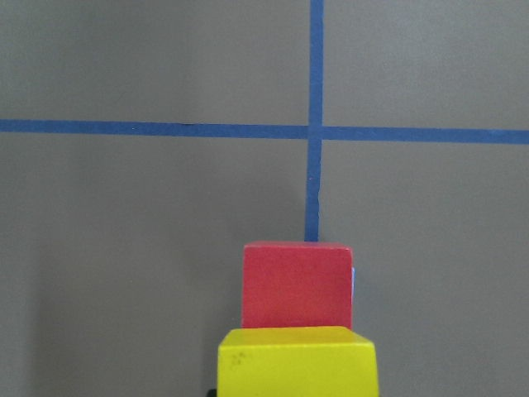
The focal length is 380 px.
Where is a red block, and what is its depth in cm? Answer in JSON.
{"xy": [295, 284], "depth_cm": 17.7}
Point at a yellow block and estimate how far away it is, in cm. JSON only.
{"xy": [297, 363], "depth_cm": 13.4}
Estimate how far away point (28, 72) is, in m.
0.301
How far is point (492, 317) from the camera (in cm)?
26.2
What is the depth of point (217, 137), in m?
0.285
